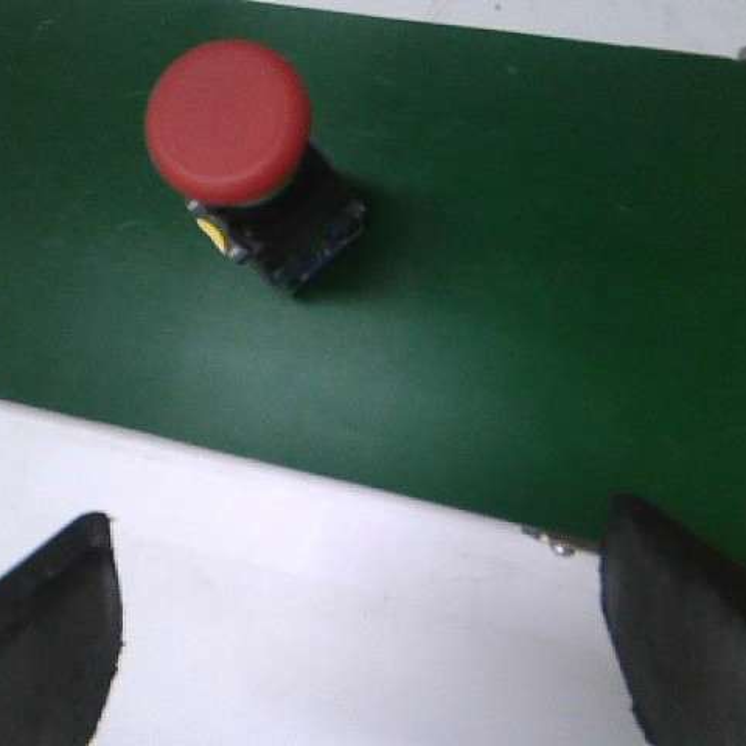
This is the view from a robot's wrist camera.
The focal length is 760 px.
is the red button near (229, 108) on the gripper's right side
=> no
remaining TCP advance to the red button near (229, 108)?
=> 0.069m
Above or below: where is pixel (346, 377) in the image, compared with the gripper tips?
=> above
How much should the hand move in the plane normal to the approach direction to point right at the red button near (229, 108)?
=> left by 0.029m / up by 0.063m
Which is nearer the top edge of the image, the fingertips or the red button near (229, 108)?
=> the red button near (229, 108)
